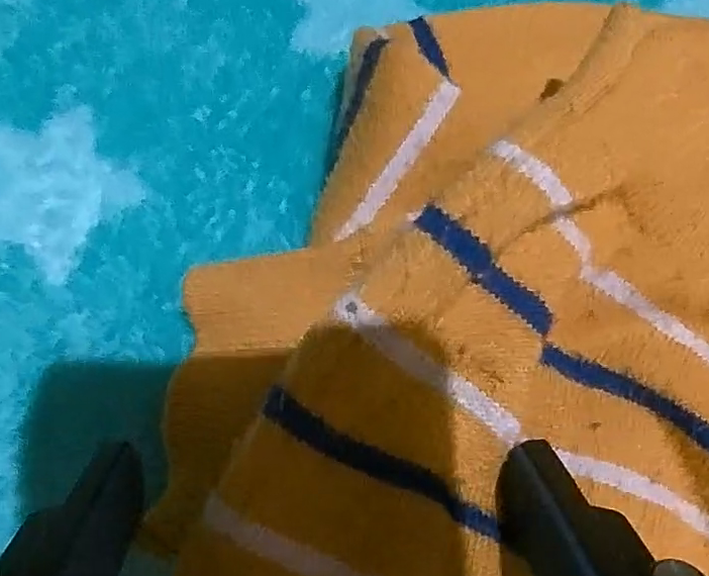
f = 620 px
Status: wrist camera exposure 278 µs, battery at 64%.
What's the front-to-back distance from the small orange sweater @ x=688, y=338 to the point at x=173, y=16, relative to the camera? Close to 2.3 inches.
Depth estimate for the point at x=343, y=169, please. It's roughly 5.6 inches from the lens.
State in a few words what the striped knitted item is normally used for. wearing to keep warm
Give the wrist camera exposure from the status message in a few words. 278 µs
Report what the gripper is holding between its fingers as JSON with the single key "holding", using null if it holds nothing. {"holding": null}
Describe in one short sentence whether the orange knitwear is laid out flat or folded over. The orange knitwear is folded over on itself.
